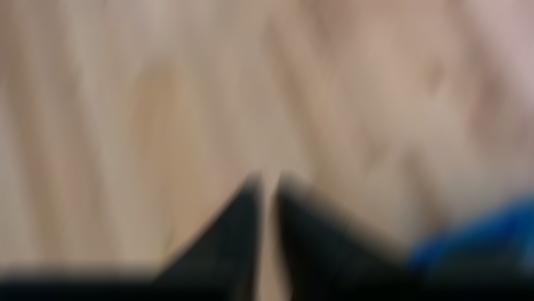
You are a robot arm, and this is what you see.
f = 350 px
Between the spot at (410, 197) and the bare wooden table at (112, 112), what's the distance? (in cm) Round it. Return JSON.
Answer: {"result_cm": 27}
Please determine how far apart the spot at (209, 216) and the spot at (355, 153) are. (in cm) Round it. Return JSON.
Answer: {"result_cm": 13}
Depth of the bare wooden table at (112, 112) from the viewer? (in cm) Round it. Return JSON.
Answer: {"result_cm": 31}
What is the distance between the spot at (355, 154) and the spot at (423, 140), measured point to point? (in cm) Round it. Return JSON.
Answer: {"result_cm": 6}
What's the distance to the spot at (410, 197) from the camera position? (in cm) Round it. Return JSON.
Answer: {"result_cm": 29}
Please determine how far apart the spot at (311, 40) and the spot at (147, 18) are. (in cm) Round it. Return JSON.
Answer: {"result_cm": 16}
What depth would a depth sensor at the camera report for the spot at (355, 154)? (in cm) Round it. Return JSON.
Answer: {"result_cm": 30}
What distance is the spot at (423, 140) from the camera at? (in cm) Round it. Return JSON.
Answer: {"result_cm": 30}
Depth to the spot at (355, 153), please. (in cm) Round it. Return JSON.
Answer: {"result_cm": 30}
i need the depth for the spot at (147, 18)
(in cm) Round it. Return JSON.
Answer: {"result_cm": 32}
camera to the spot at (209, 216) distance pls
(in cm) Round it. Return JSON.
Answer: {"result_cm": 29}
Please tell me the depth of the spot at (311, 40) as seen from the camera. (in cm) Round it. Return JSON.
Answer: {"result_cm": 32}
